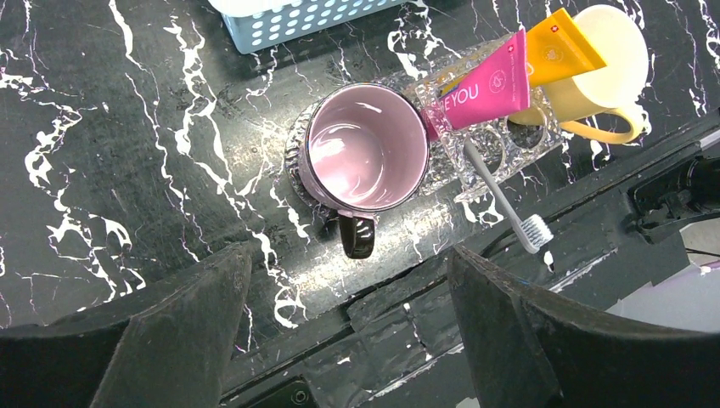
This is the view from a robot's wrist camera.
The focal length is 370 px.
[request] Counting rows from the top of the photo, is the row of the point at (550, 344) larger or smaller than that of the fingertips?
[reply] larger
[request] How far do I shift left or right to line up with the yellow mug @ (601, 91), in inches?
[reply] right 8 in
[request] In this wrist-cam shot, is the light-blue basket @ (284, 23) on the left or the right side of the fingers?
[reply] left
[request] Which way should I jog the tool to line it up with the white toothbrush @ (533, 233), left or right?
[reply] right
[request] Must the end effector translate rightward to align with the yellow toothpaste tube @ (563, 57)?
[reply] yes
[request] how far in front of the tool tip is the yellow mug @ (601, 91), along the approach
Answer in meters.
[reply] approx. 0.17 m
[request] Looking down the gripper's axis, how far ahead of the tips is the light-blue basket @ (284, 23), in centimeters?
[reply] approx. 21 cm
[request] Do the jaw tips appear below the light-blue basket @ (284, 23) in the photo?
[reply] yes
